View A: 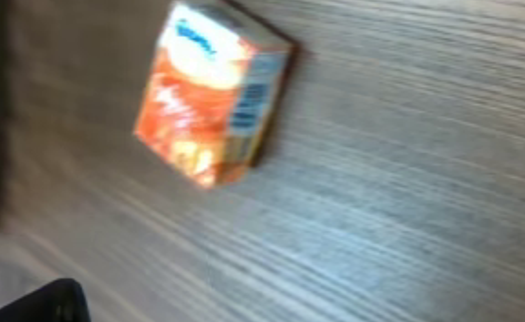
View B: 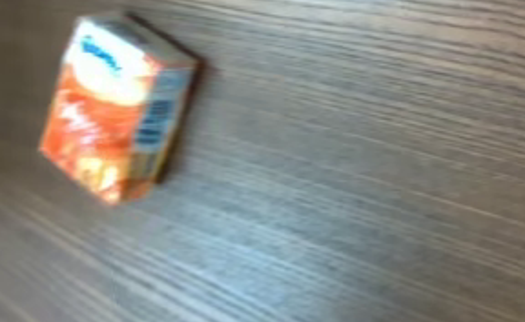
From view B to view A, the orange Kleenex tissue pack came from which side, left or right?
Left
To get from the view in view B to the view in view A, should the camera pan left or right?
Left
